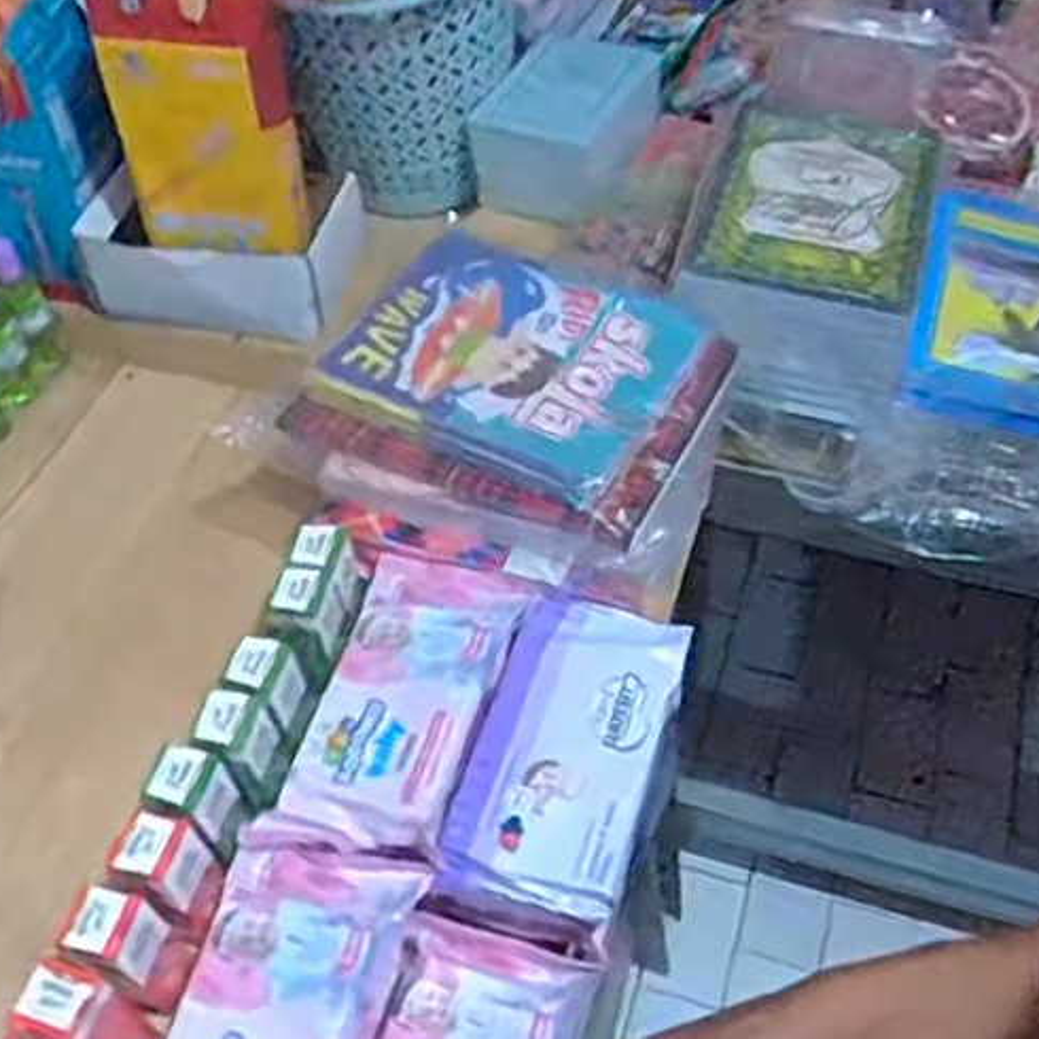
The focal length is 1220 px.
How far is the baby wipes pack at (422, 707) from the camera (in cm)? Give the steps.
Endpoints: (464, 568), (352, 848)
Actual span ≈ 17.0 cm
Apparent span = √((464 - 352)² + (848 - 568)²) = 302 px
Depth = focal length × actual span / apparent span = 1220 × 17.0 / 302 = 68.7 cm
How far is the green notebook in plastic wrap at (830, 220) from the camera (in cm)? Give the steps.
Endpoints: (714, 191), (924, 233)
Actual span ≈ 14.9 cm
Apparent span = √((924 - 714)² + (233 - 191)²) = 214 px
Depth = focal length × actual span / apparent span = 1220 × 14.9 / 214 = 84.9 cm
